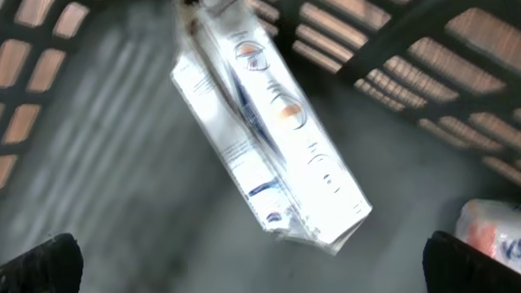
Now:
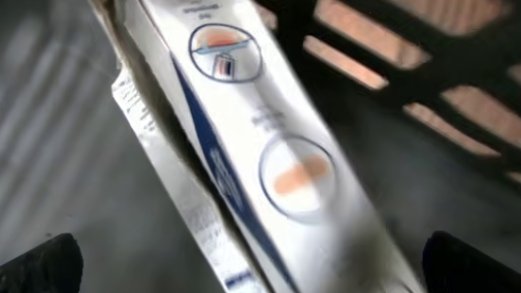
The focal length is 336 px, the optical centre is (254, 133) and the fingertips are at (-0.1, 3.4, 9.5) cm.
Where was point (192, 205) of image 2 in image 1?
[226, 148]
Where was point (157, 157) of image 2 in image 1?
[203, 119]
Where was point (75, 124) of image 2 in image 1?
[145, 98]
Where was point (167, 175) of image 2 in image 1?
[212, 126]
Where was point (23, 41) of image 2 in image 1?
[109, 43]
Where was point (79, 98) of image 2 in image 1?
[148, 81]
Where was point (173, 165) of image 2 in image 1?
[220, 116]
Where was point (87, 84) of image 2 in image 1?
[153, 71]
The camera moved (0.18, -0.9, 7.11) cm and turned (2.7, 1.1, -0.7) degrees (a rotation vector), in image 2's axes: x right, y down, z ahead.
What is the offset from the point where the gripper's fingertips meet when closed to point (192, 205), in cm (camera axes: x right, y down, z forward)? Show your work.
In image 1: (226, 148)
Lens distortion: small
With the camera's turn undone = (226, 148) rotated by (-2.7, -1.1, 0.7) degrees = (219, 164)
Parallax in y = 164 - 205 = -41 px
Pixels from centre = 164 - 133 = 31 px
Depth = (focal length * move down - pixels from centre * move ahead) / parallax = (336 * (-0.9) - 31 * 7.11) / (-41) = (-302.4 - 220.41) / (-41) = -522.81 / (-41) = 12.8 cm
Right of the camera = (x - centre x) * depth / focal length = (192 - 254) * 12.8 / 336 = -2.4 cm
Down from the camera = (y - centre y) * depth / focal length = (205 - 133) * 12.8 / 336 = 2.7 cm
Offset = (right, down, depth) - fingertips = (-2.4, 2.7, 12.8) - (-0.1, 3.4, 9.5) = (-2.3, -0.7, 3.3) cm
Between the fingers? no
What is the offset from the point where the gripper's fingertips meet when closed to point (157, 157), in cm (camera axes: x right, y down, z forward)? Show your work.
In image 1: (203, 119)
Lens distortion: small
With the camera's turn undone = (203, 119) rotated by (-2.7, -1.1, 0.7) degrees = (197, 134)
Parallax in x = 197 - 157 = 40 px
Pixels from centre = 197 - 254 = -57 px
Depth = (focal length * move right - pixels from centre * move ahead) / parallax = (336 * 0.18 - (-57) * 7.11) / 40 = (60.48 - (-405.27)) / 40 = 465.75 / 40 = 11.6 cm
Right of the camera = (x - centre x) * depth / focal length = (157 - 254) * 11.6 / 336 = -3.3 cm
Down from the camera = (y - centre y) * depth / focal length = (157 - 133) * 11.6 / 336 = 0.8 cm
Offset = (right, down, depth) - fingertips = (-3.3, 0.8, 11.6) - (-0.1, 3.4, 9.5) = (-3.2, -2.6, 2.1) cm
Between the fingers? no
